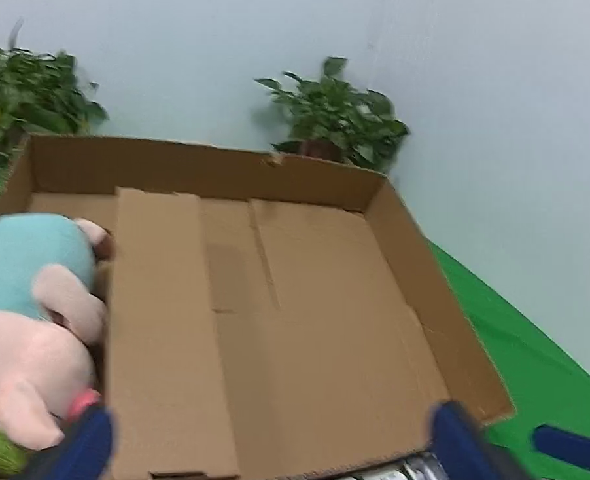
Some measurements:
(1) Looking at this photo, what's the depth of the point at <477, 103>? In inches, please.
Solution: 34.5 in
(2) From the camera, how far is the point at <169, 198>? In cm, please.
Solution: 38.6 cm
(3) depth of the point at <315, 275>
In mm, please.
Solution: 466 mm
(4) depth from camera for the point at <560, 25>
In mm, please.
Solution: 636 mm
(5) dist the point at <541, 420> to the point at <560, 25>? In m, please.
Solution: 0.774 m
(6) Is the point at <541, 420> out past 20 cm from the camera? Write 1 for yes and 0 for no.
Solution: 1
